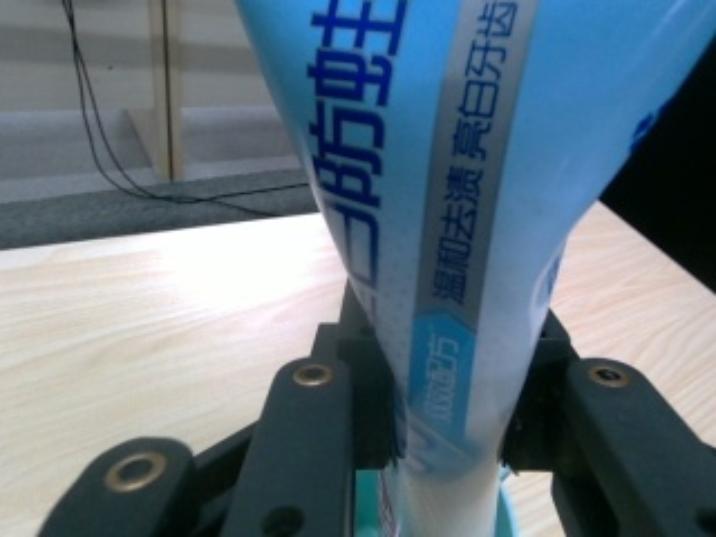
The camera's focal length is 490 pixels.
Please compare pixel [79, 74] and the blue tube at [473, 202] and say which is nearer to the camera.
blue tube at [473, 202]
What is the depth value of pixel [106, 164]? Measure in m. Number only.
1.44
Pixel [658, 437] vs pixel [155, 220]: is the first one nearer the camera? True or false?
true
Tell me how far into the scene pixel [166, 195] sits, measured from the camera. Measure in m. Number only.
1.40
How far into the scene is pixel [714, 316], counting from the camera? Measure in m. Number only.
0.47
